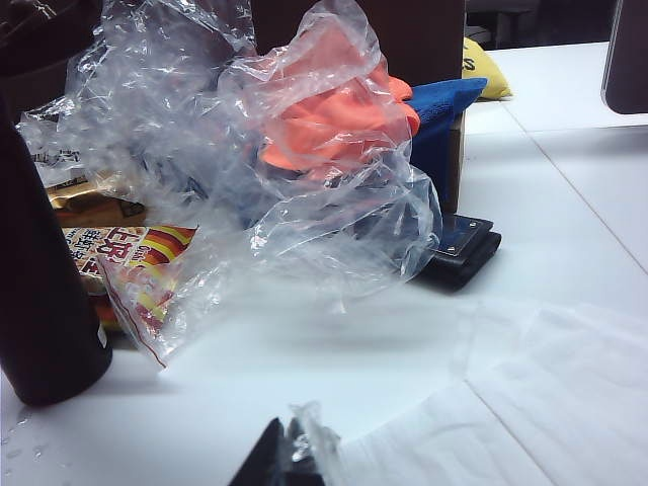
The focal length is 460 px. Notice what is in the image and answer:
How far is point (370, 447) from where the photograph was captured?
0.259 metres

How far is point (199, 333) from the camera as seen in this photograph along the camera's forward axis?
0.357 m

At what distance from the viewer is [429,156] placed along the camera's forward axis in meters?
0.466

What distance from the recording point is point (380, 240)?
1.213 feet

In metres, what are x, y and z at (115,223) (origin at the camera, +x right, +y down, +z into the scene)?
(-0.231, -0.020, 0.499)

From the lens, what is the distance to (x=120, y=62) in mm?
470

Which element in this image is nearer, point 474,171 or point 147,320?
point 147,320

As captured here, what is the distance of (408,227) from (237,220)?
19.4cm

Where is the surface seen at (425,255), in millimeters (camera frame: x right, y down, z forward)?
(76, 11, 363)

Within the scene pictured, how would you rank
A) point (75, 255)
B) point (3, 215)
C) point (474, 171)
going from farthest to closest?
point (474, 171)
point (75, 255)
point (3, 215)

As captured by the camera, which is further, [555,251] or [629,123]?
[629,123]

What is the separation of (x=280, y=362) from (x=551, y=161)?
467 millimetres

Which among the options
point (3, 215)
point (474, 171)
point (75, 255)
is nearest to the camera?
point (3, 215)

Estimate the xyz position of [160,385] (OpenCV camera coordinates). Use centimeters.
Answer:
(-11.6, 9.8, 31.6)

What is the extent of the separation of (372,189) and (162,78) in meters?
0.241

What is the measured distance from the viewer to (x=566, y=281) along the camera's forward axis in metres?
0.376

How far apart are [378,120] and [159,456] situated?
0.307 m

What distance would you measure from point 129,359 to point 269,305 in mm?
112

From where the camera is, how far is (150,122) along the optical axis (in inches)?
17.23

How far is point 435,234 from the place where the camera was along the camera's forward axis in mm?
378

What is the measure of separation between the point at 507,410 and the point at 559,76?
0.976 m

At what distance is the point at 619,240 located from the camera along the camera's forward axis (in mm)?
426
